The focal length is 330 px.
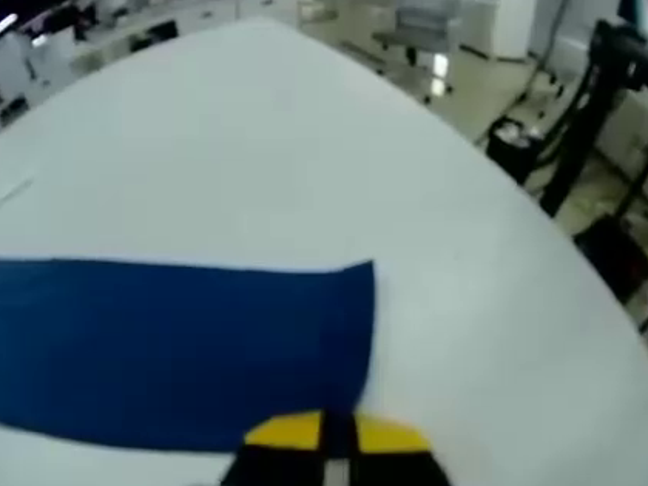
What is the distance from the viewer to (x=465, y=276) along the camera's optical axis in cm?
16.4

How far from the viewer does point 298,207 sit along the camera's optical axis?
0.20 metres

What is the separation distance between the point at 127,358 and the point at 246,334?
0.224ft

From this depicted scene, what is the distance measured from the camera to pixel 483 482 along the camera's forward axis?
0.10 m

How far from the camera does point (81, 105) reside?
1.497 feet

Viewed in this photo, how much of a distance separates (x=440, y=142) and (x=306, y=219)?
140 mm

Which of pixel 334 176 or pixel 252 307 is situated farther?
pixel 334 176

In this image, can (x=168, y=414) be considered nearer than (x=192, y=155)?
Yes

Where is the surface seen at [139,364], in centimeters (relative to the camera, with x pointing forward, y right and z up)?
(13.8, -9.5, -6.0)

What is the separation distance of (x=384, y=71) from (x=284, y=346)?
8.860 ft

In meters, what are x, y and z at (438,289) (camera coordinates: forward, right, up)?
(0.159, 0.059, -0.024)

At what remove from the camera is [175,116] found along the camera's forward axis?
1.065 ft

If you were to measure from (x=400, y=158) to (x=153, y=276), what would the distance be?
191 mm

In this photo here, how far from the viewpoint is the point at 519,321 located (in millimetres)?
143

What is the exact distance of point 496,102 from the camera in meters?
2.08

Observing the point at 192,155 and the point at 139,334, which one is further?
the point at 192,155

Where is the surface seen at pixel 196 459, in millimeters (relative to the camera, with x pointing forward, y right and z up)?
(109, -55, -91)

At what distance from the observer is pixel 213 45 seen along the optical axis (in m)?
0.56

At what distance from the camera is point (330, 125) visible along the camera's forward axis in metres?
0.28

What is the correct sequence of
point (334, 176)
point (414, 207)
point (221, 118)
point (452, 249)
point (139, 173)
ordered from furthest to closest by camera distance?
point (221, 118), point (139, 173), point (334, 176), point (414, 207), point (452, 249)

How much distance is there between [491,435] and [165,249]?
0.21 meters

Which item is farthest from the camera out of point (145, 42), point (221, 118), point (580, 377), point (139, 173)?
point (145, 42)

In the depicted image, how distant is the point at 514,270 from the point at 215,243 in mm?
178
